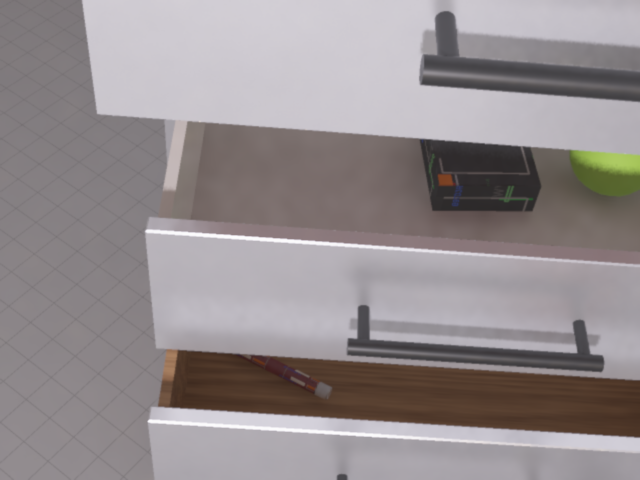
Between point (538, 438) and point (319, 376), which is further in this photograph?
point (319, 376)

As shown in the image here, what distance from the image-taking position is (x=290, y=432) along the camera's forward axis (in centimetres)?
65.2

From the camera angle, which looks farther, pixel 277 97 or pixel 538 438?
pixel 538 438

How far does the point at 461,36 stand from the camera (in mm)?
370

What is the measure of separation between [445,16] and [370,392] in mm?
502

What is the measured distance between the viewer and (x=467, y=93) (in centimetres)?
39.1

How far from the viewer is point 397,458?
676 millimetres

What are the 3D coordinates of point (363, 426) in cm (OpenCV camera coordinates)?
(2.9, 12.5, 65.6)

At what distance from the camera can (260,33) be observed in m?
0.372

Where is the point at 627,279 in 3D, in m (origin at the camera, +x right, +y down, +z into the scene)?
(0.187, 0.024, 0.592)

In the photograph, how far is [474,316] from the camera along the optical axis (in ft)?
2.052

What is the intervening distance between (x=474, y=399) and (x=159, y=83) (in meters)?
0.508

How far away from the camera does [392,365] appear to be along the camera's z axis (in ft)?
2.737

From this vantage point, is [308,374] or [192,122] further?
[308,374]

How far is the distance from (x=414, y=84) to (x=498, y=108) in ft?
0.121

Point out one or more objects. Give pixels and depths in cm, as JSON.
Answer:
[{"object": "marker", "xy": [289, 374], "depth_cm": 80.8}]

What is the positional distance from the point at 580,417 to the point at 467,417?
0.315 feet

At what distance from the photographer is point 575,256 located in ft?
1.913
